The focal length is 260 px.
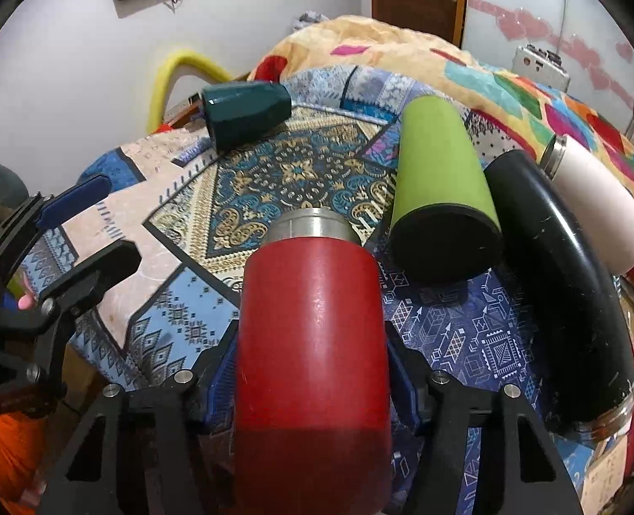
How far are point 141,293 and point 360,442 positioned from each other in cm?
17.3

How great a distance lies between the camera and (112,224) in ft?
0.670

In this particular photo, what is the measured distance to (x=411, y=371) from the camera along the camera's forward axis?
0.250 ft

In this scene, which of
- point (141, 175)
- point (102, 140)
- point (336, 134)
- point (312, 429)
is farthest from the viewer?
point (102, 140)

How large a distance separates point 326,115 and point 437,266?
0.764 feet

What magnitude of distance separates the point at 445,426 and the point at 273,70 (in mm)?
735

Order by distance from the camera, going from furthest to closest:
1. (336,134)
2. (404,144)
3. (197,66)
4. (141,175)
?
(197,66)
(141,175)
(336,134)
(404,144)

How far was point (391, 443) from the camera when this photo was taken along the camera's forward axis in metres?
0.069

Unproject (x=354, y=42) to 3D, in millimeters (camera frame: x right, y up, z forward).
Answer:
(98, 531, 473)

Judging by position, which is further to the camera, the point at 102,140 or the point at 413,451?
the point at 102,140

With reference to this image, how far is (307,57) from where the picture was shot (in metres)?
0.499

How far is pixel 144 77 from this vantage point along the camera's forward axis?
727 millimetres

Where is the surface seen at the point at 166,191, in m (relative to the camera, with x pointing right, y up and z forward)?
(-0.149, 0.066, 0.220)

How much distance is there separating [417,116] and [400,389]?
19.2cm

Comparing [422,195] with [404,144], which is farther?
[404,144]

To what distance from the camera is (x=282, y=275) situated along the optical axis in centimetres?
8.3

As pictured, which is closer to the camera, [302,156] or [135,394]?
[135,394]

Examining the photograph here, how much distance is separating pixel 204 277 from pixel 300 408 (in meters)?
0.126

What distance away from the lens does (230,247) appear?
0.577 feet

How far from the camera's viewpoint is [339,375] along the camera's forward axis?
0.068 metres

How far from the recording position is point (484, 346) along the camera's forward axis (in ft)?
0.411

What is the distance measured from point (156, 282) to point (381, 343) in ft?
0.525

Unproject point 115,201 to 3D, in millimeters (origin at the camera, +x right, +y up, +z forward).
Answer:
(-232, 67, 229)
